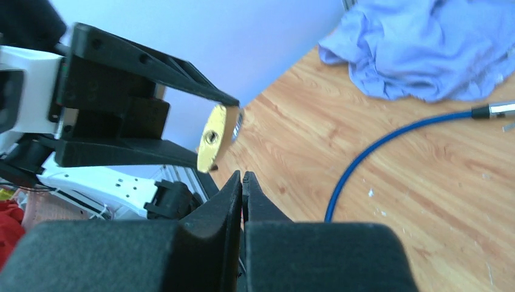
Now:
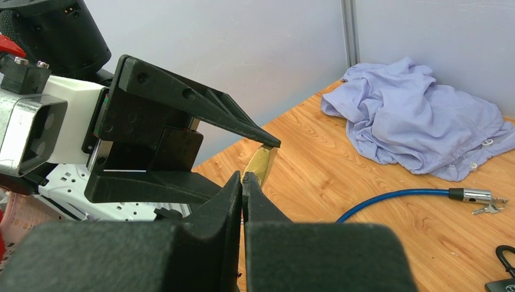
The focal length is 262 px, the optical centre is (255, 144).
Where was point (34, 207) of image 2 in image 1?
[53, 203]
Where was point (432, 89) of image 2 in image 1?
[440, 5]
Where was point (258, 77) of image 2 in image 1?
[249, 39]
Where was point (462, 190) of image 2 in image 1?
[487, 107]
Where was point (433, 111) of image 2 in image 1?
[443, 29]
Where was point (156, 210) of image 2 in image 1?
[156, 183]
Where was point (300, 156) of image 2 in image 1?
[304, 110]
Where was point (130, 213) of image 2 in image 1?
[129, 188]
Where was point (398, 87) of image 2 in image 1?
[399, 13]
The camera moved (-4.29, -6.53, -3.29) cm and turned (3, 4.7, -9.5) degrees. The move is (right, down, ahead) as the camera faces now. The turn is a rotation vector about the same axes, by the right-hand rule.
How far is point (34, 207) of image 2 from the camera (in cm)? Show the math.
Match in image 1: (53, 203)
Lens distortion: small
With the camera's turn undone = (53, 203) rotated by (-3, -4.7, 9.5) degrees = (5, 183)
Shift in x = 5 - 34 = -29 px
Pixels from centre = 5 - 255 = -250 px
Depth = (focal length × move right - pixels from centre × move ahead) / shift = (262 × (-4.29) - (-250) × (-3.29)) / (-29) = (-1123.98 - 822.5) / (-29) = -1946.48 / (-29) = 67.1 cm
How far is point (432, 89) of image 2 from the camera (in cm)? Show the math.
Match in image 1: (440, 5)
Lens distortion: small
With the camera's turn undone = (440, 5) rotated by (-3, -4.7, 9.5) degrees = (423, 57)
Shift in y = 57 - 89 = -32 px
Pixels from centre = 57 - 144 = -87 px
Depth = (focal length × move down - pixels from centre × move ahead) / shift = (262 × (-6.53) - (-87) × (-3.29)) / (-32) = (-1710.86 - 286.23) / (-32) = -1997.09 / (-32) = 62.4 cm
